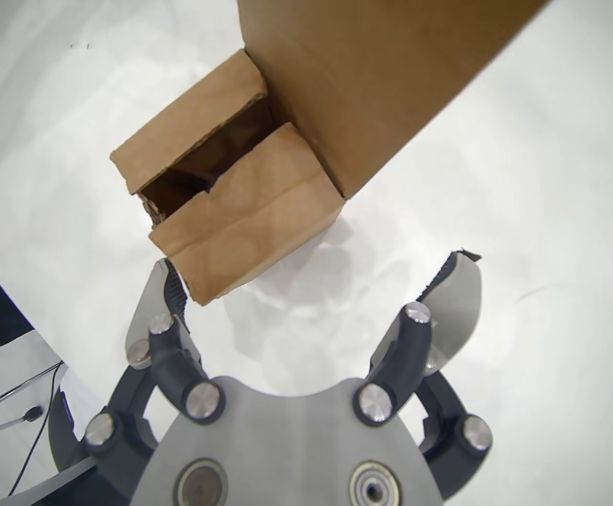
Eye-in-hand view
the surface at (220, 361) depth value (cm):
19
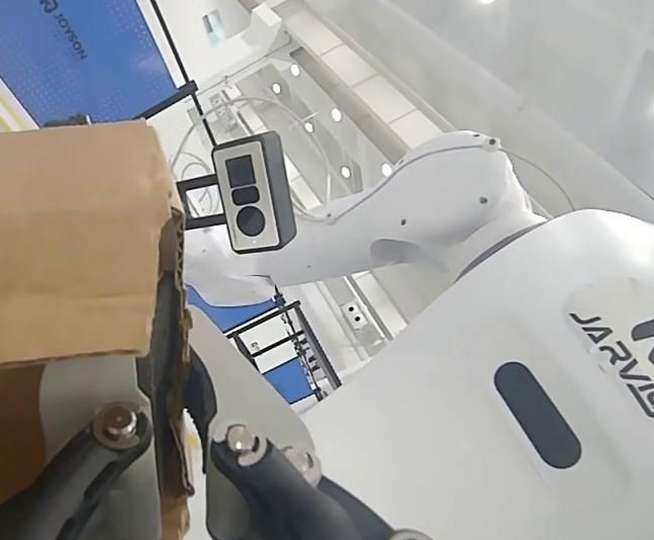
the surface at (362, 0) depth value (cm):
598
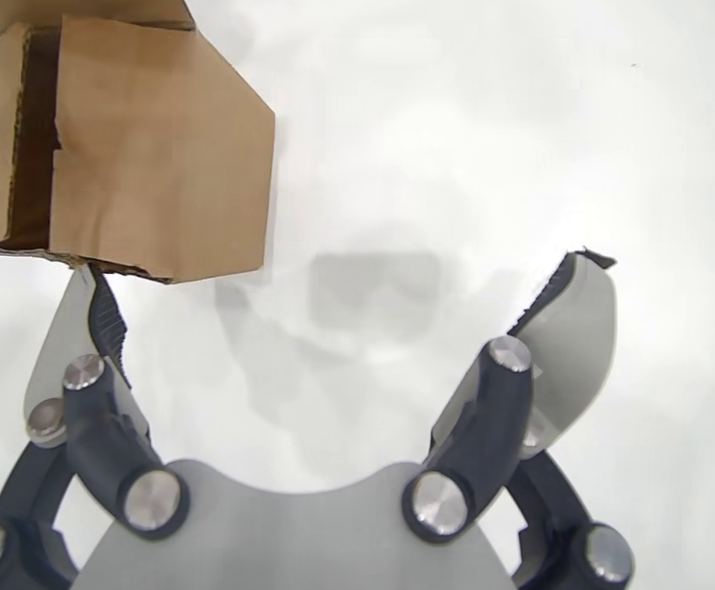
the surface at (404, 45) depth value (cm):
18
